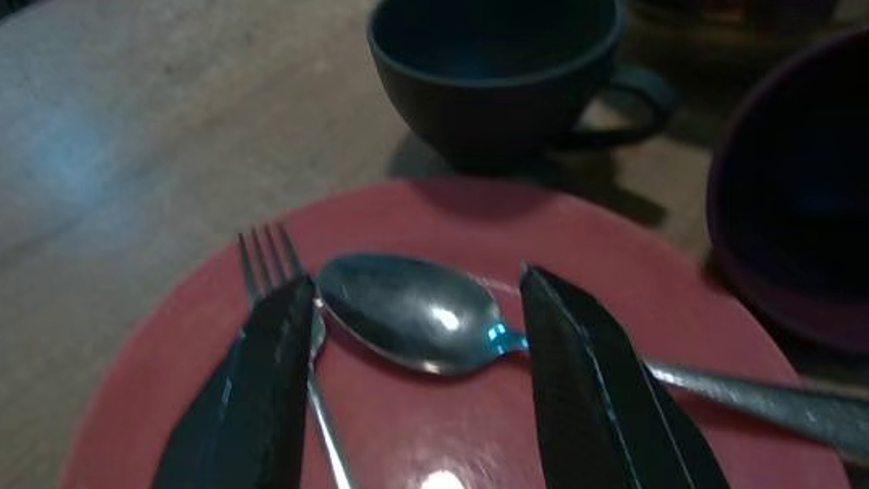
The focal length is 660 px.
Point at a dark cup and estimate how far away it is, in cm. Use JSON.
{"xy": [492, 49], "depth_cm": 29.7}
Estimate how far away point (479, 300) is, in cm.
22.5
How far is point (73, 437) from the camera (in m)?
0.213
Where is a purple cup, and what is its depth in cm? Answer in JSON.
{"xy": [788, 190], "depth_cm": 22.6}
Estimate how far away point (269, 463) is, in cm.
6.7
